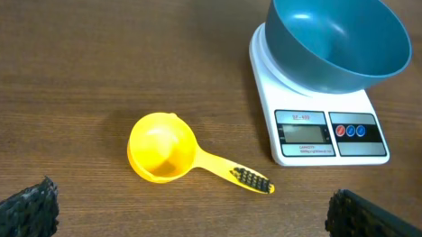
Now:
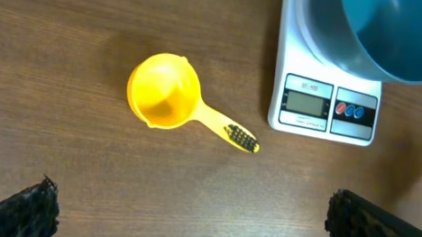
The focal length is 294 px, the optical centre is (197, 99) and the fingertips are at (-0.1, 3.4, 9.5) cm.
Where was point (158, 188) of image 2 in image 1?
out of view
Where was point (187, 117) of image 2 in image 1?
[189, 166]
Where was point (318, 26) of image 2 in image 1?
[283, 60]
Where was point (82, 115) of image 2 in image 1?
[90, 190]
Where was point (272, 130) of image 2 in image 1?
[282, 168]
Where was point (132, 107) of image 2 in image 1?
[134, 167]
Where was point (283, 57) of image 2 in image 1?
[265, 98]
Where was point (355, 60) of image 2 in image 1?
[329, 76]
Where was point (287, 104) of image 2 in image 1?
[285, 138]
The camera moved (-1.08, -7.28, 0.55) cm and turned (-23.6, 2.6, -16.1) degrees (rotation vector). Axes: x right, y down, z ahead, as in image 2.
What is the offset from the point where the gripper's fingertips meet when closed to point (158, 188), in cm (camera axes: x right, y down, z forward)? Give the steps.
Match in image 1: out of view, so can't triangulate
Depth by eye ≈ 27.6 cm
Right of the camera = (x - centre x) × depth / focal length = (158 - 197) × 27.6 / 294 = -3.7 cm
Down from the camera = (y - centre y) × depth / focal length = (188 - 99) × 27.6 / 294 = 8.4 cm
From the fingertips = (right, down, depth) - fingertips = (-3.7, 8.4, 27.6) - (-0.1, 3.4, 9.5) = (-3.6, 5.0, 18.1) cm
Would closing now pinch that exact spot? no
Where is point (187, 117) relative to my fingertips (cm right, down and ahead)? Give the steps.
Match in image 1: (189, 166)
Lens distortion: small
With the camera's turn undone = (189, 166) rotated by (23.6, -2.6, 16.1) degrees = (175, 38)
Shift in y = 38 - 117 = -79 px
Pixels from centre = 38 - 99 = -61 px
Depth = (focal length × move down - pixels from centre × move ahead) / shift = (294 × (-7.28) - (-61) × 0.55) / (-79) = (-2140.32 - (-33.55)) / (-79) = -2106.77 / (-79) = 26.7 cm
Right of the camera = (x - centre x) × depth / focal length = (187 - 197) × 26.7 / 294 = -0.9 cm
Down from the camera = (y - centre y) × depth / focal length = (117 - 99) × 26.7 / 294 = 1.6 cm
From the fingertips = (right, down, depth) - fingertips = (-0.9, 1.6, 26.7) - (-0.1, 3.4, 9.5) = (-0.8, -1.8, 17.2) cm
Would closing now pinch that exact spot? no
